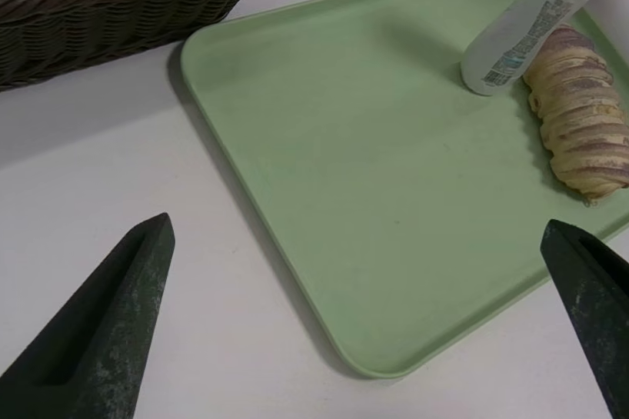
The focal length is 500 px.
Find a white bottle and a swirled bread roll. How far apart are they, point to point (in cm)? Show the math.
White bottle: at (502, 51), depth ~ 35.9 cm
Swirled bread roll: at (587, 134), depth ~ 36.5 cm
Gap across the image ~ 8.8 cm
Depth gap = 36.5 - 35.9 = 0.6 cm
Straight-line distance = sqrt(gap across the image**2 + depth gap**2) = sqrt(8.8**2 + 0.6**2) = 8.8 cm
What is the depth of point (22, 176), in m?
0.290
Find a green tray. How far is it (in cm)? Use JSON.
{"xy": [406, 191], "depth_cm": 35.1}
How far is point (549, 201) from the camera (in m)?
0.382
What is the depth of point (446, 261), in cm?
34.0
